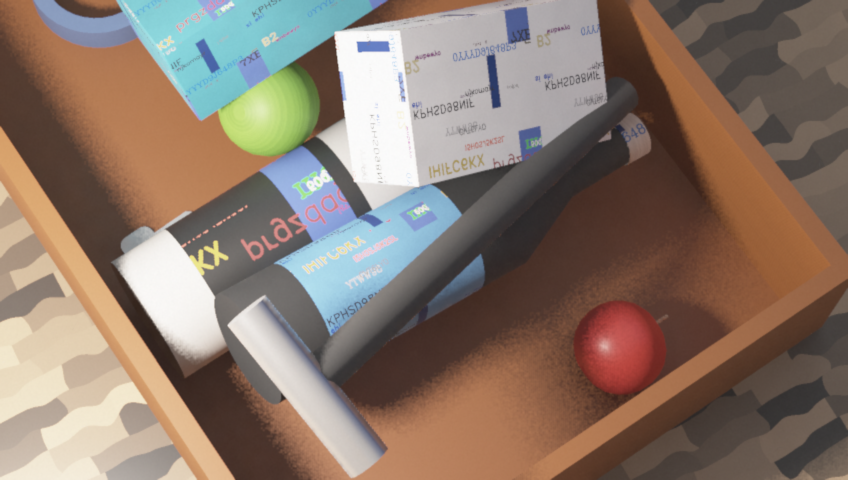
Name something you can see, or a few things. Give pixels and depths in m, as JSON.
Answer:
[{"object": "box", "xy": [467, 87], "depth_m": 1.276}]

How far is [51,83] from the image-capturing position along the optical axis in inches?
57.62

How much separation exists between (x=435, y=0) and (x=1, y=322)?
372mm

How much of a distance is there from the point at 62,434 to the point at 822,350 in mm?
504

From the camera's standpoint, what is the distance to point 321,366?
1184 millimetres

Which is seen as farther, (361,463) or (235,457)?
(235,457)

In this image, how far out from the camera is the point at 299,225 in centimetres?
134.1

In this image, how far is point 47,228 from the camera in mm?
1305

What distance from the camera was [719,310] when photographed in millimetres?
1418

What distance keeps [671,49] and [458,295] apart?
0.686 feet

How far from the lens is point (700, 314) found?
4.648ft

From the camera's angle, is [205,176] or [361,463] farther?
[205,176]

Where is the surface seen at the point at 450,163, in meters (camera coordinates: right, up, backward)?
(0.016, 0.046, -1.271)

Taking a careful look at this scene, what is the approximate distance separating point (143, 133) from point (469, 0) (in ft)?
0.805

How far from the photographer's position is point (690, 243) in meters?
1.433

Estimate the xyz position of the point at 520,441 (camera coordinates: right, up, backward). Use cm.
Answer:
(6.3, -13.1, -138.6)

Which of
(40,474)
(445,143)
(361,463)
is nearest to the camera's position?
(361,463)

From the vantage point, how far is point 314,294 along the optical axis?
126.8cm
